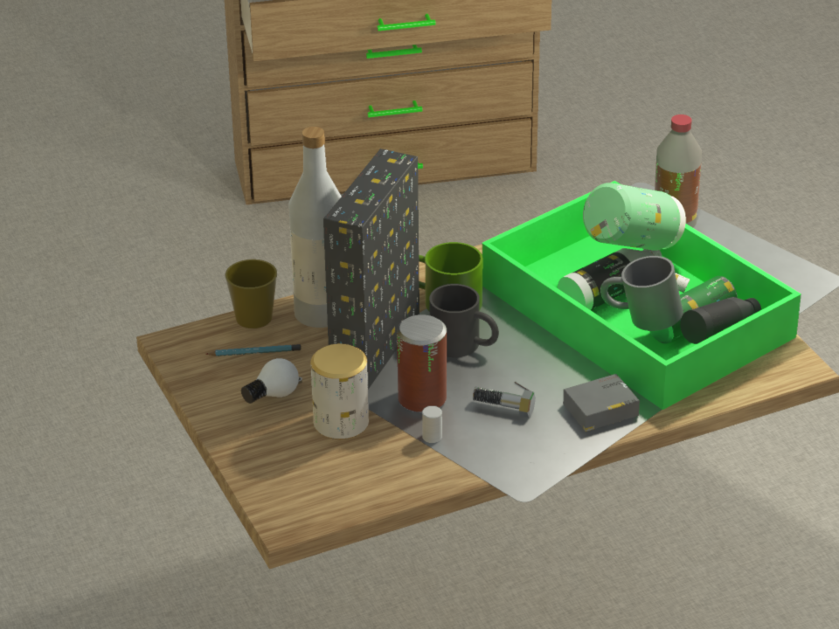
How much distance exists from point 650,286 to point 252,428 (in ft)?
1.878

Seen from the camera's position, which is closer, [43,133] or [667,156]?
[667,156]

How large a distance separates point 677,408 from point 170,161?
199.1 cm

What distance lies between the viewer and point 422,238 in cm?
455.2

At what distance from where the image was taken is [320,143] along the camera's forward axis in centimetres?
307.8

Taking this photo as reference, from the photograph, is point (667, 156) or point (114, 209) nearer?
point (667, 156)

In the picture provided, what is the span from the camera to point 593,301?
3.214m

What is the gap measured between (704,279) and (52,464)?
1.302 metres

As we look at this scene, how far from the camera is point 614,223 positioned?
3170mm

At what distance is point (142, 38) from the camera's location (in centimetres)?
523.3

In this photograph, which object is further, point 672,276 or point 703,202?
point 703,202

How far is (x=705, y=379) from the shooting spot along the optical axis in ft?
10.163

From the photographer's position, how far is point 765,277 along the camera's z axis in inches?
125.54

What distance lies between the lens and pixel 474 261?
10.678ft

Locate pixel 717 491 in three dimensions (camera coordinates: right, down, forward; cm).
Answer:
(51.5, 30.5, 391.1)

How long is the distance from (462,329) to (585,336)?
0.171m

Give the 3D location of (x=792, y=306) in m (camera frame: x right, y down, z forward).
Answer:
(0.518, -0.012, 3.152)
